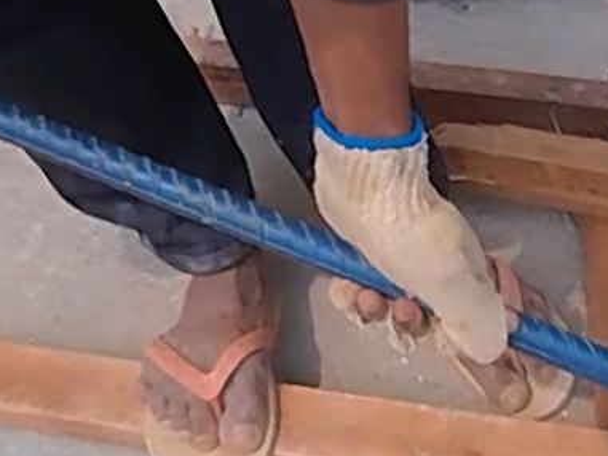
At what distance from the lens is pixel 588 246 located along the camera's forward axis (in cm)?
72.9

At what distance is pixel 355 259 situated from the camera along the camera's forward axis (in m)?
0.50

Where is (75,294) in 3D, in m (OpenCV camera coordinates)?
(-0.191, 0.059, 0.888)

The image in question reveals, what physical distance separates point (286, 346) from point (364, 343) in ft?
0.22

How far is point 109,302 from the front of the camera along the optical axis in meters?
0.87

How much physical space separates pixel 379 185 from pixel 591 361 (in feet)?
0.50

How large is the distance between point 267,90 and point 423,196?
0.23m

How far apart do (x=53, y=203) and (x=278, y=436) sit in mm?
392

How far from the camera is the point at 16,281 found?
2.993 feet

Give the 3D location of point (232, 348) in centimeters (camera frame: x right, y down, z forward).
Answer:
(-4.5, 8.6, 67.9)

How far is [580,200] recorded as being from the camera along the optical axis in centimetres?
73.6

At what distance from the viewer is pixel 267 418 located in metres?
0.67

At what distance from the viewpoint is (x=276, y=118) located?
66.1 cm

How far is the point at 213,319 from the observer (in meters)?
0.71

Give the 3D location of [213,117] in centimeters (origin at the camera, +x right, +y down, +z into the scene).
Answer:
(-6.0, -8.2, 70.0)

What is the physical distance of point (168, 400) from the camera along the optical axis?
693 mm
